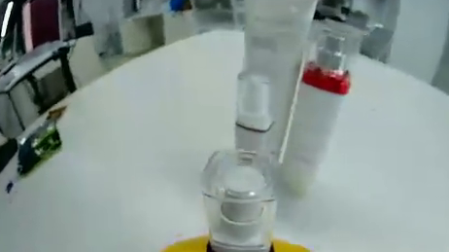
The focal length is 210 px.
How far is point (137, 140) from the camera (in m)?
0.271
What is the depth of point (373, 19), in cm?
349.2
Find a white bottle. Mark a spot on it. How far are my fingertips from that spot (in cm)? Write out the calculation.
Where the fingertips would meet: at (258, 229), depth ≈ 12.8 cm
White bottle: at (253, 123), depth ≈ 15.6 cm
Forward = object depth - fingertip depth = 15.6 - 12.8 = 2.8 cm
Right of the fingertips ≈ -0.2 cm
Down from the fingertips ≈ -7.2 cm
Distance = √(forward² + right² + down²) = √(2.8² + (-0.2)² + (-7.2)²) = 7.7 cm
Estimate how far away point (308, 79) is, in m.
0.140
